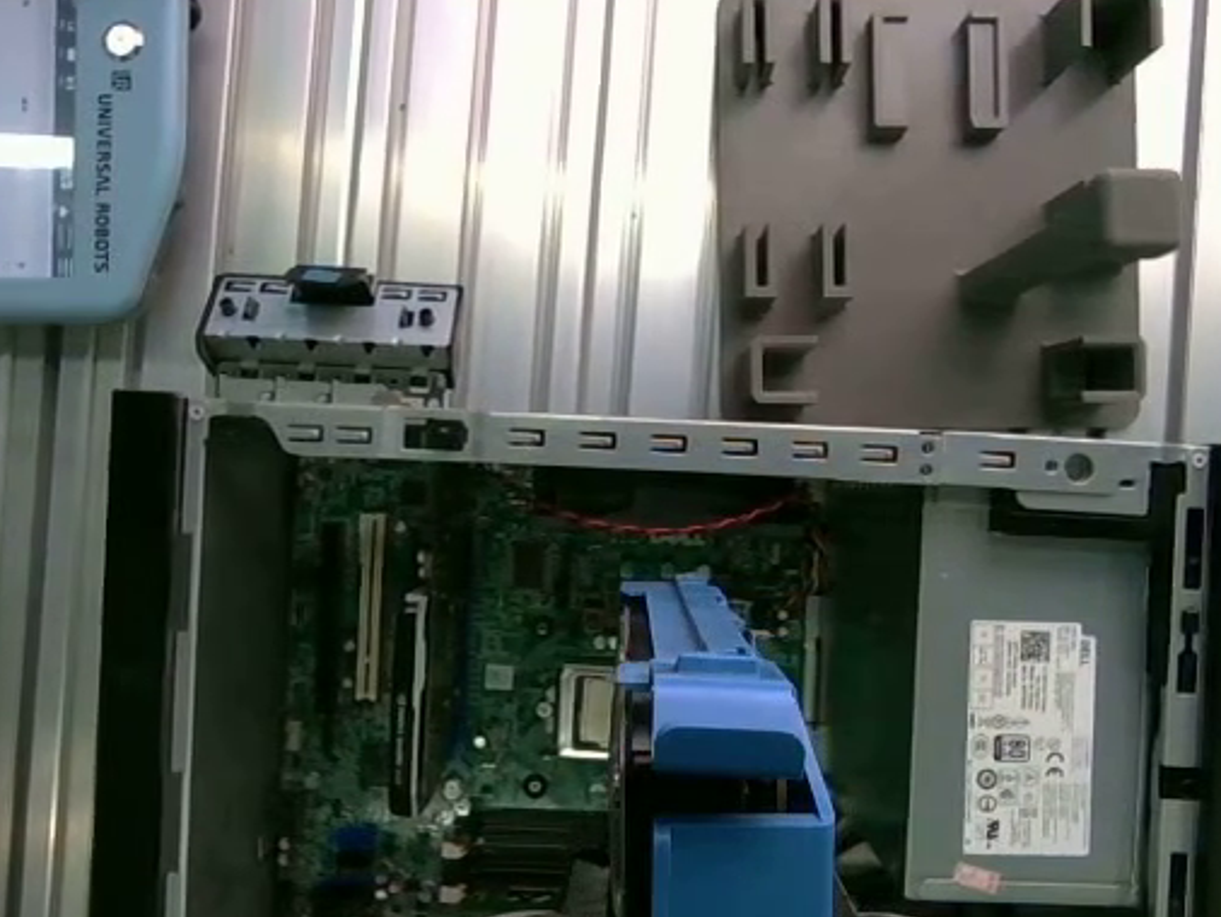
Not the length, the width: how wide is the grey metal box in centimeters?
7.8
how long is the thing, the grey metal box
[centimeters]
12.1
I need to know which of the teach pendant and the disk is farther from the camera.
teach pendant
